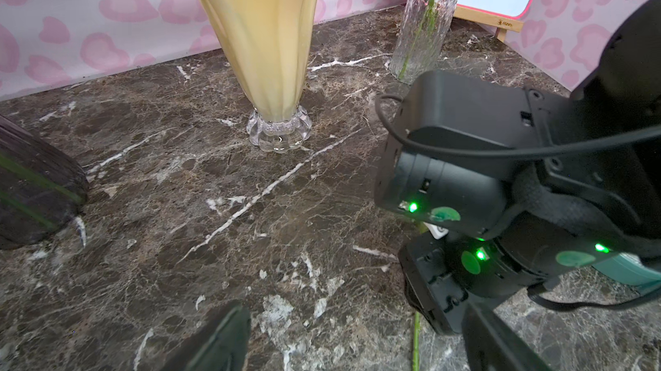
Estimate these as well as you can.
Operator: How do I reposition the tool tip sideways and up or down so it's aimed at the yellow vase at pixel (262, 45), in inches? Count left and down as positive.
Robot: 3.4, -2.5
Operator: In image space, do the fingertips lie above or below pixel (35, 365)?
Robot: above
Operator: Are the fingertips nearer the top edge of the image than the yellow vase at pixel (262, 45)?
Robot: no
